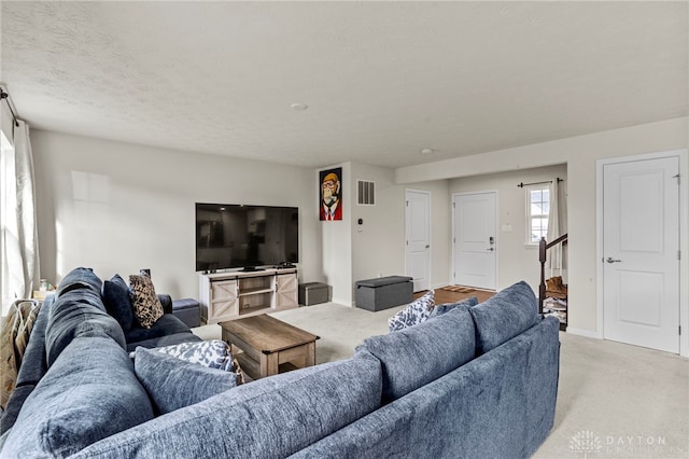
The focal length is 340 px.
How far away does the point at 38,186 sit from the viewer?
3.80 m

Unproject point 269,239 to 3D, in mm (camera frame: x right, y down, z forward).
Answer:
(-1204, 165, 5473)

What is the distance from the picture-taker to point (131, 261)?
4.37 m

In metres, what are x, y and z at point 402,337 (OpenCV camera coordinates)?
(0.23, 0.44, 1.38)

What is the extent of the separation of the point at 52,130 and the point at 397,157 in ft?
14.3

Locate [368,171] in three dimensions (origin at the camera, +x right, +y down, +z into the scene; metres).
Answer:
(0.41, -0.98, 5.81)

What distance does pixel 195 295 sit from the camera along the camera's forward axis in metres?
4.88

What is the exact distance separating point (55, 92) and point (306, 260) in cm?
407

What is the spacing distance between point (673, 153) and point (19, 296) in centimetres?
644

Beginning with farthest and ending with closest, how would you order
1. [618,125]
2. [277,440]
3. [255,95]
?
[618,125] → [255,95] → [277,440]

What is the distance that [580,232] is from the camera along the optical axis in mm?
4031

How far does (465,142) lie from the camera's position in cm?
432

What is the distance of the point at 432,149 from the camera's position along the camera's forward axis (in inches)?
184

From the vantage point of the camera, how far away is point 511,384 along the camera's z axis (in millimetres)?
1646

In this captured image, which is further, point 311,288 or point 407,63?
point 311,288

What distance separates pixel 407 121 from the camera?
3475 mm

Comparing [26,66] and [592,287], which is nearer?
[26,66]

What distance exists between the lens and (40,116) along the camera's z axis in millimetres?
3297

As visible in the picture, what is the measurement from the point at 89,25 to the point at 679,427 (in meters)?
4.26

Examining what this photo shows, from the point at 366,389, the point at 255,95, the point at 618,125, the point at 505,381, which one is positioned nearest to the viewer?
the point at 366,389

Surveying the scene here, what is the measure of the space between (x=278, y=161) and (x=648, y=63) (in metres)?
4.48

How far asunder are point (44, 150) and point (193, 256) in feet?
6.70
